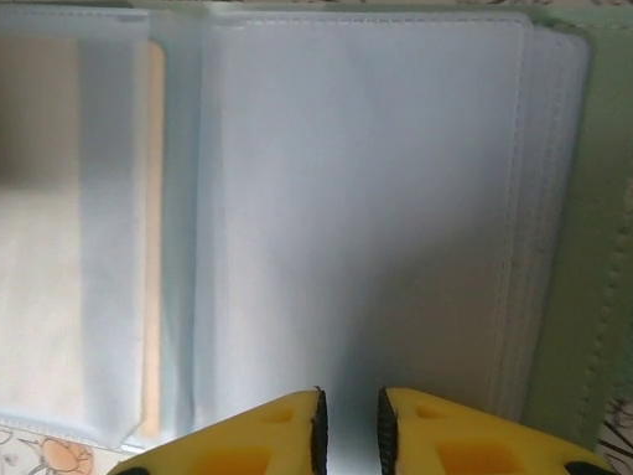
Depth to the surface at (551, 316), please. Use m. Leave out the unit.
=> 0.082
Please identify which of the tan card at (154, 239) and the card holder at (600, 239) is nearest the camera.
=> card holder
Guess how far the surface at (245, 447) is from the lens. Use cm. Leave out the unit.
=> 7.1
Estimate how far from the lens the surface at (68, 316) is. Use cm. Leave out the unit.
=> 11.4
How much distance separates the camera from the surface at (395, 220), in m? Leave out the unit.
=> 0.084
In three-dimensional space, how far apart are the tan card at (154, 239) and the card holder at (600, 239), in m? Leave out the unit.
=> 0.085
